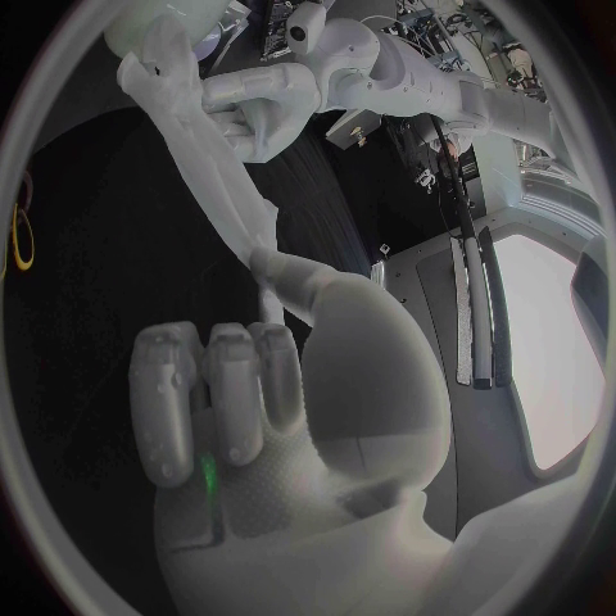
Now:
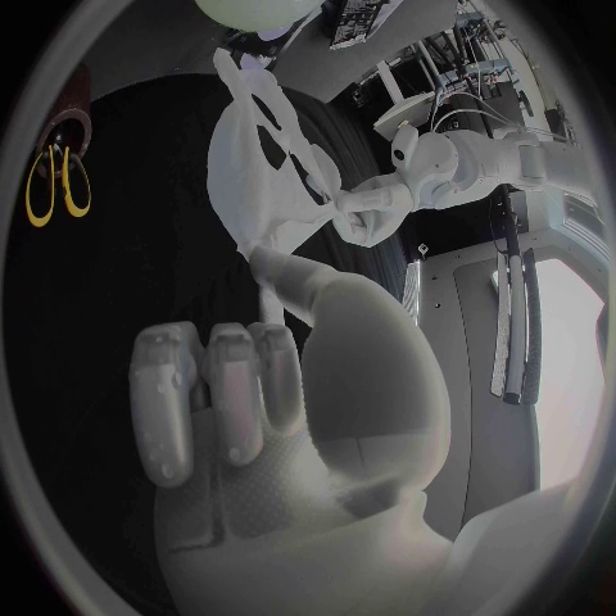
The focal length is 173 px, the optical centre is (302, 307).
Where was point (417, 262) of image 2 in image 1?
[381, 262]
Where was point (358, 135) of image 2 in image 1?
[313, 146]
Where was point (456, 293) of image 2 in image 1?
[420, 286]
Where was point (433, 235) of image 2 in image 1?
[393, 234]
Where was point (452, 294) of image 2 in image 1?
[416, 287]
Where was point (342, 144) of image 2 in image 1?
[295, 156]
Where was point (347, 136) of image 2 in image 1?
[301, 148]
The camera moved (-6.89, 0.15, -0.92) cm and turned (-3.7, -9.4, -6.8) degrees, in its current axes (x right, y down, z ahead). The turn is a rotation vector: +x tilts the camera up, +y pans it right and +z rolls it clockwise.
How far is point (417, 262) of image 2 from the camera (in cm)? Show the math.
In image 1: (381, 262)
Lens distortion: too large to triangulate
Depth by eye: about 255.8 cm
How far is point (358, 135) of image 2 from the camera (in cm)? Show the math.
In image 1: (313, 146)
Lens distortion: too large to triangulate
Depth by eye: about 165.4 cm
